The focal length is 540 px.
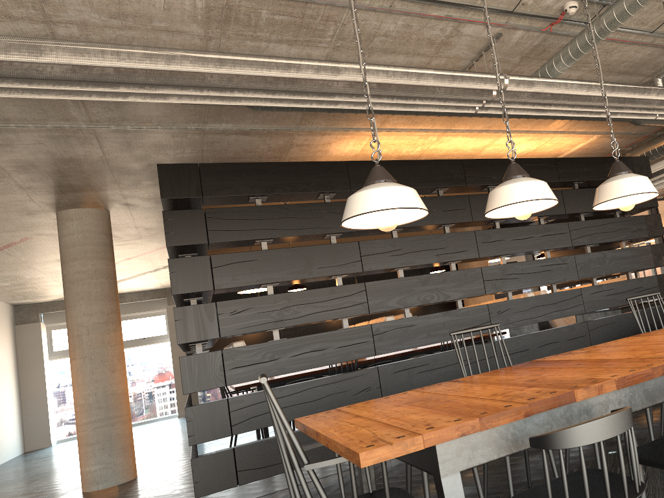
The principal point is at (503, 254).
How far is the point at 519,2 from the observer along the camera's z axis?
11.7 ft

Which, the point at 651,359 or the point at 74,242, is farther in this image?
the point at 74,242

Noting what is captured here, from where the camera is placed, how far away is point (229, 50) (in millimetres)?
3550

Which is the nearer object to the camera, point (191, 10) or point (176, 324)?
point (191, 10)

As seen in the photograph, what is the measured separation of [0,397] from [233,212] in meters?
9.73

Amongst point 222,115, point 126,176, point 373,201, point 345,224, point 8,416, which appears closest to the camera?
point 373,201

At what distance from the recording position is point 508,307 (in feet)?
18.5

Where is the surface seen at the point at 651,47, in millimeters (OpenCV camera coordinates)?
(1275, -1787, 4661)

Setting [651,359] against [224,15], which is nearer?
[651,359]

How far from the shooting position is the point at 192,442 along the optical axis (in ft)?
13.4

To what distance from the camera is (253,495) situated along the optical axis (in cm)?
427

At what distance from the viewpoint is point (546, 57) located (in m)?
4.48

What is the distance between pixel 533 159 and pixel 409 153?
4.76 feet

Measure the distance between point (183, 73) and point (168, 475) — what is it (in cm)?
478

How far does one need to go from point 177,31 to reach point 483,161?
3117 millimetres

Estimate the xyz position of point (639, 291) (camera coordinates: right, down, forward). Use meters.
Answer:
(1.66, 0.45, 6.56)

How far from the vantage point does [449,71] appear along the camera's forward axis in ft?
12.2

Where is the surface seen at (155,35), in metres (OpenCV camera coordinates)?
(-2.09, -1.32, 3.25)

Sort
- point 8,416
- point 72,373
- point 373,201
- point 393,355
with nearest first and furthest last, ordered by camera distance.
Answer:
point 373,201 < point 393,355 < point 72,373 < point 8,416

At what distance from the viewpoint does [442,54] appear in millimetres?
4111

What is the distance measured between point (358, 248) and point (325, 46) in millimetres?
1872

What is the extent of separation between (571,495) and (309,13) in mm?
3086

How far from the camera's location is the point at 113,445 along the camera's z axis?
5.90 metres
